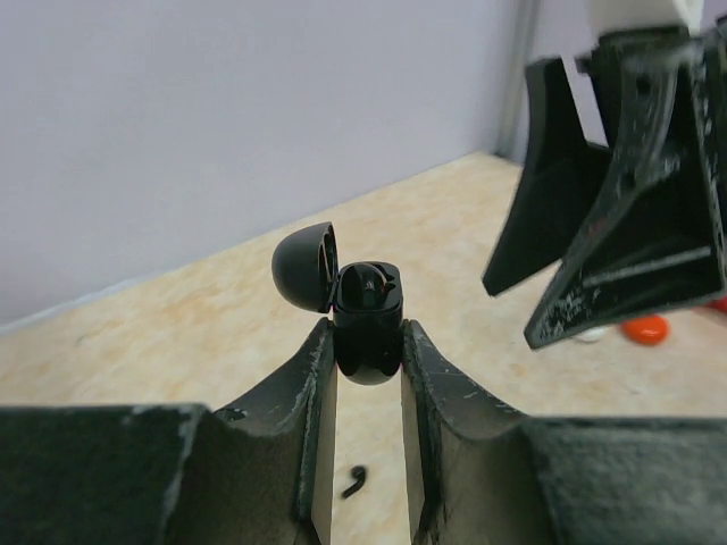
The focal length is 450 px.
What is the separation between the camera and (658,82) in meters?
0.14

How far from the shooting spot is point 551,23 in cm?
79.6

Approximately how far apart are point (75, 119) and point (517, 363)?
561 mm

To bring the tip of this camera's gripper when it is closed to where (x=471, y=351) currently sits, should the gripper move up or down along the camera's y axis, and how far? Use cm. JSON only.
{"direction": "down", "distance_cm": 7.1}

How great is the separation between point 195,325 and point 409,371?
19.40 inches

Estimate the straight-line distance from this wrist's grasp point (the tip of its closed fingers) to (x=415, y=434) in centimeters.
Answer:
5.1

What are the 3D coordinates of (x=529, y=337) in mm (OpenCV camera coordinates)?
(71, 28, 195)

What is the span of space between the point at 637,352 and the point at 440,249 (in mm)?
289

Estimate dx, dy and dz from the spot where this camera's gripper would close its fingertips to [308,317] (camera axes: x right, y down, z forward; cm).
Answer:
(-7.7, 3.6, 40.8)

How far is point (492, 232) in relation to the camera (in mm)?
701

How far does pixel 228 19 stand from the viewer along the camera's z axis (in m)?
0.53

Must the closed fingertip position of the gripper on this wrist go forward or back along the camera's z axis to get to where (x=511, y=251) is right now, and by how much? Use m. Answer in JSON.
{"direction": "forward", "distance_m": 0.089}

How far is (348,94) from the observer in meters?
0.69

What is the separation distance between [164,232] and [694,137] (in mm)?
611

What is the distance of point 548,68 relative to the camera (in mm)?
207

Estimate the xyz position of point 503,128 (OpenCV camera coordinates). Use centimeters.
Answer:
(28.9, -31.0, 95.0)

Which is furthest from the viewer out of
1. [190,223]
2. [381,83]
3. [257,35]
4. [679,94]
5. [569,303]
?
[381,83]

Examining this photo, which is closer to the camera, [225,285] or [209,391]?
[209,391]

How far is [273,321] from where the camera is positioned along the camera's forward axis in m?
0.55

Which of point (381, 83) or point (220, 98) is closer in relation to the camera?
point (220, 98)

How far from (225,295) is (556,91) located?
0.49 m

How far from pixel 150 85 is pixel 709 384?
2.312 feet

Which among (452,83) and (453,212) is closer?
(453,212)

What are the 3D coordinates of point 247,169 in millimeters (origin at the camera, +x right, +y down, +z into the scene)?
(-178, -151, 646)

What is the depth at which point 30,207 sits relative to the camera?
19.74 inches

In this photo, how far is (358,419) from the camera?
442mm

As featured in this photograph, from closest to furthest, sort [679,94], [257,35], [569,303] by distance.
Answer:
[679,94], [569,303], [257,35]
